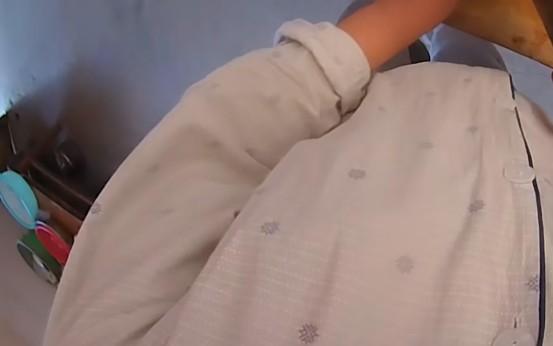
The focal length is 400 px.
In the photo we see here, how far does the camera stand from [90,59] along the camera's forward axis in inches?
64.05

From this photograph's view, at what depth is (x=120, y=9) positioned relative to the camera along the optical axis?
4.922 ft

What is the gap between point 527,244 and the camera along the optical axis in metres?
0.152

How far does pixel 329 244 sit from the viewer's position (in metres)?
0.159

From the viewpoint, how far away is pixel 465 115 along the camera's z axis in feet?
0.807

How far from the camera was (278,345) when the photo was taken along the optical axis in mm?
138

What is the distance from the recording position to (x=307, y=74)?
315 mm

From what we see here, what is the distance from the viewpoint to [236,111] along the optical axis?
0.961 ft

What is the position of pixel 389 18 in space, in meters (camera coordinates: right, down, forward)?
(0.095, -0.136, 0.317)

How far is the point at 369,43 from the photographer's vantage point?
1.096 ft
